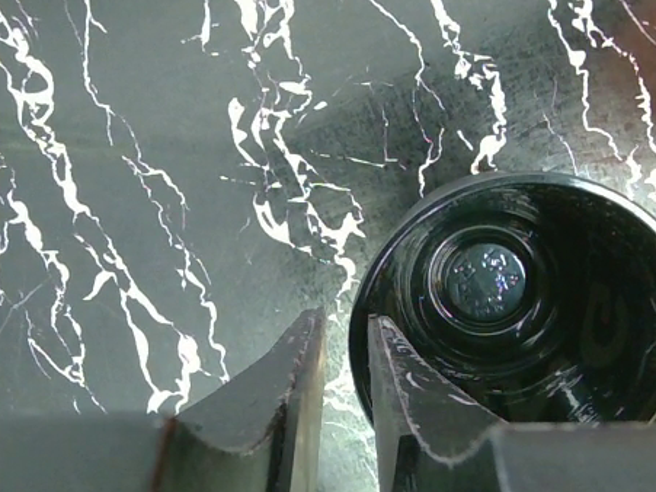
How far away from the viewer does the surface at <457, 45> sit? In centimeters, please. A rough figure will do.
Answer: 27 cm
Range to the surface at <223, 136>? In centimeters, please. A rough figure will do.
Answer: 30 cm
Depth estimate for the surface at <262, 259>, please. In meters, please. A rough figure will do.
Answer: 0.30 m
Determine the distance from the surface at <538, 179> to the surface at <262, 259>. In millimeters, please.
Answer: 185 mm
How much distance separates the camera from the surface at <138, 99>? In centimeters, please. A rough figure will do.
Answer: 31 cm
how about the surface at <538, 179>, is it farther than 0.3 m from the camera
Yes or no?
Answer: no
